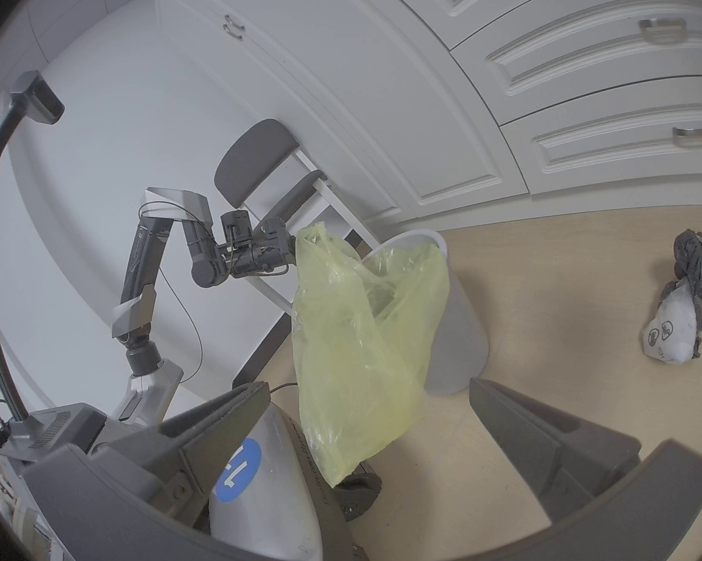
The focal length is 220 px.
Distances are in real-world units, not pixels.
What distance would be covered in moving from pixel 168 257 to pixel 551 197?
1.439 metres

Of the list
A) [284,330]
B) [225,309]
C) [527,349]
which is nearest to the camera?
[527,349]

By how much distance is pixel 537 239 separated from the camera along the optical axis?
40.7 centimetres

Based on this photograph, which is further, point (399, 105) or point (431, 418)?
point (399, 105)

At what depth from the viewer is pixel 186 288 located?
36.19 inches

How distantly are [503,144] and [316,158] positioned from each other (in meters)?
0.702

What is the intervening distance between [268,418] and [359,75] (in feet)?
2.459

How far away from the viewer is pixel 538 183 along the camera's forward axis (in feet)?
1.186

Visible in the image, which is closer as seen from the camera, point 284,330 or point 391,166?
point 391,166

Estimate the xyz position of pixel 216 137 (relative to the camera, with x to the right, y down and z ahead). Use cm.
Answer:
(-65.6, -67.8, 83.1)

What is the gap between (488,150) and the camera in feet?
1.284

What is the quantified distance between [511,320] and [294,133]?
95.1 centimetres

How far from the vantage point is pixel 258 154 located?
2.506 feet

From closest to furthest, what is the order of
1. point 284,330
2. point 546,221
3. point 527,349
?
point 527,349, point 546,221, point 284,330

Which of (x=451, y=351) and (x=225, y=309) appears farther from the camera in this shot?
(x=225, y=309)

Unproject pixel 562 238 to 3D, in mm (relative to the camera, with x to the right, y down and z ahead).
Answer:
(472, -94, 350)

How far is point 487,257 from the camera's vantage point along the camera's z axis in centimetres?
50.5

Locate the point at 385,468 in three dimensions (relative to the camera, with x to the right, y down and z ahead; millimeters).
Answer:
(59, 352, 325)

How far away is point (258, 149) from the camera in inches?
29.77

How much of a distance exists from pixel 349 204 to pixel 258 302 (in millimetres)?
677

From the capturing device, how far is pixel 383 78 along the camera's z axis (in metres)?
0.391

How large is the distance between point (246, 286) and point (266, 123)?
29.92 inches

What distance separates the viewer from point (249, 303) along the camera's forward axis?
41.98 inches
